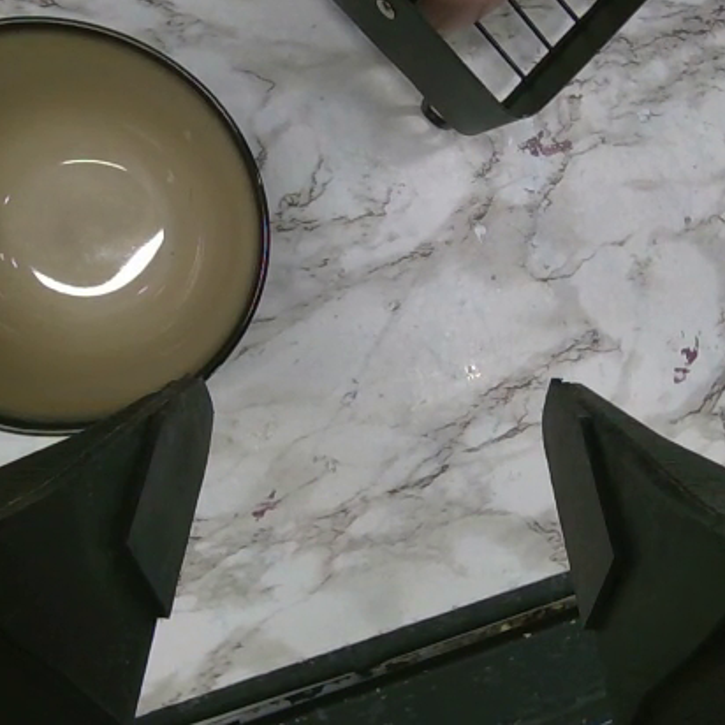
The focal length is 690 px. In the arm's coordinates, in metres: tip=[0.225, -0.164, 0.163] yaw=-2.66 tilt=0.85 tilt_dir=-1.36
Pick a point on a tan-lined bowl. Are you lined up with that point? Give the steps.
Tan-lined bowl: at (55, 215)
Where the gripper would land, going straight down: (289, 334)
Gap right in the image ≈ -0.087 m
Gap up in the image ≈ 0.048 m
Image right, in the arm's axes = (cos(yaw), sin(yaw)) = (cos(-2.66), sin(-2.66)) = (-0.886, -0.463)
Image up, in the arm's axes = (-sin(yaw), cos(yaw)) = (0.463, -0.886)
Move = gap right * image right + gap up * image up = -0.087 * (-0.886, -0.463) + 0.048 * (0.463, -0.886) = (0.099, -0.002) m
Target = tip + move = (0.225, -0.164) + (0.099, -0.002) = (0.324, -0.166) m
Distance to move = sqrt(0.099^2 + (-0.002)^2) = 0.099 m
Lined up (within 0.02 m)? 0.099 >= 0.02, so no
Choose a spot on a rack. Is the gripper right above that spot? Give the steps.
Rack: at (461, 65)
Where the gripper would land, going straight down: (289, 334)
Gap right in the image ≈ 0.050 m
Gap up in the image ≈ 0.096 m
Image right, in the arm's axes = (cos(yaw), sin(yaw)) = (cos(-2.66), sin(-2.66)) = (-0.886, -0.463)
Image up, in the arm's axes = (-sin(yaw), cos(yaw)) = (0.463, -0.886)
Move = gap right * image right + gap up * image up = 0.050 * (-0.886, -0.463) + 0.096 * (0.463, -0.886) = (0.000, -0.108) m
Target = tip + move = (0.225, -0.164) + (0.000, -0.108) = (0.225, -0.272) m
Distance to move = sqrt(0.000^2 + (-0.108)^2) = 0.108 m
Lined up (within 0.02 m)? 0.108 >= 0.02, so no
